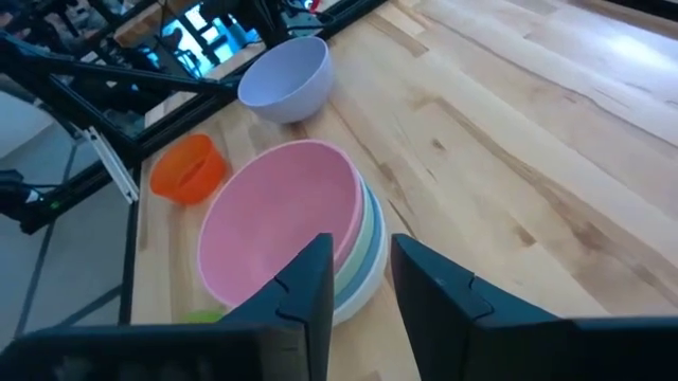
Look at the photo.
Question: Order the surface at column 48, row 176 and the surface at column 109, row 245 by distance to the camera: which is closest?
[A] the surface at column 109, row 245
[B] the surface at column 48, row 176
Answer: A

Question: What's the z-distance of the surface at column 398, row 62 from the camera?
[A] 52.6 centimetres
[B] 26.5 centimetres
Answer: A

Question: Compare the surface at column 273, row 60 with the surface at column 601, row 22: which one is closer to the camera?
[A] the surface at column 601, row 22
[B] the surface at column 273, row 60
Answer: A

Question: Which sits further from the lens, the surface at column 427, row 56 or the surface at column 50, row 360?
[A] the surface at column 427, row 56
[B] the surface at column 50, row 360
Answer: A

